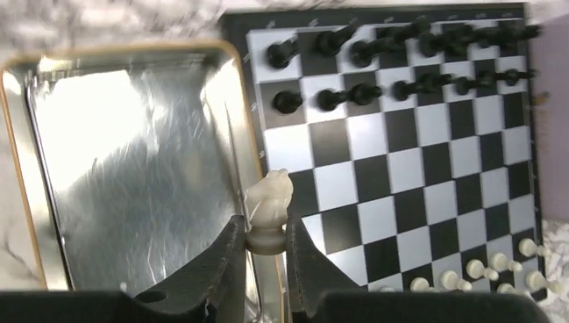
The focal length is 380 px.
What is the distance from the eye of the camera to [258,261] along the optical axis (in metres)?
0.263

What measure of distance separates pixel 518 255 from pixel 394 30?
236mm

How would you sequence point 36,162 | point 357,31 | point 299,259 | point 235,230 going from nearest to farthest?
point 299,259, point 235,230, point 36,162, point 357,31

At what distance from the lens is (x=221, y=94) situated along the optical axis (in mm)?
256

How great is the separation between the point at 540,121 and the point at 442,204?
0.134 meters

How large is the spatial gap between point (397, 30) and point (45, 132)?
0.805 feet

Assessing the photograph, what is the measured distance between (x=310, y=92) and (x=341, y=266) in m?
0.128

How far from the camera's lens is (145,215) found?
24.3 cm

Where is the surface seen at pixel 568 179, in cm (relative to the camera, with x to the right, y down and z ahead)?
(25.4, 1.6, 33.4)

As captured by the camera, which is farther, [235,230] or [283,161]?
[283,161]

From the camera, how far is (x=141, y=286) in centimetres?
24.3

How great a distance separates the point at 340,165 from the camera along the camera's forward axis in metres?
0.277

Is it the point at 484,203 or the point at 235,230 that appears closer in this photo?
the point at 235,230

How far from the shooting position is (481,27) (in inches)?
12.55

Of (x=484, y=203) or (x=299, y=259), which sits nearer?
(x=299, y=259)

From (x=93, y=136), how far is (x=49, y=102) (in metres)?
0.030

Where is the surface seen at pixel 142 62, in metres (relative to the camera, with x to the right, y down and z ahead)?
(-0.084, -0.058, 0.227)

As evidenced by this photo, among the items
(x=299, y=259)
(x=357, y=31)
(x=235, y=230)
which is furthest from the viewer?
(x=357, y=31)

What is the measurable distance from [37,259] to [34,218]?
2.5 centimetres

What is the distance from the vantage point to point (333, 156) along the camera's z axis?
275 millimetres

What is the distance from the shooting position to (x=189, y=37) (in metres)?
0.254

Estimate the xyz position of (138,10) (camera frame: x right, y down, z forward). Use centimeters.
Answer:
(-9.2, -9.5, 24.3)

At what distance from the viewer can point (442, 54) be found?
1.006 feet
